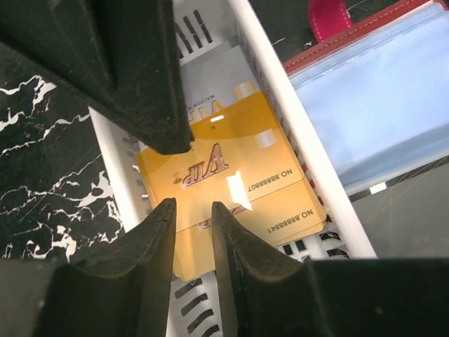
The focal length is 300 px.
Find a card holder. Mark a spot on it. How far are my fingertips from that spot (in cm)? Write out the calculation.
Where the fingertips would meet: at (192, 207), depth ≈ 14.9 cm
Card holder: at (400, 94), depth ≈ 15.9 cm
Forward = object depth - fingertip depth = 15.9 - 14.9 = 1.0 cm
Right of the fingertips ≈ 11.0 cm
Down from the fingertips ≈ -5.8 cm
Straight-line distance = √(forward² + right² + down²) = √(1.0² + 11.0² + (-5.8)²) = 12.5 cm
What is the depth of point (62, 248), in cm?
22.4
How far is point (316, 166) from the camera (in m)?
0.140
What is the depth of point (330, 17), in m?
0.180
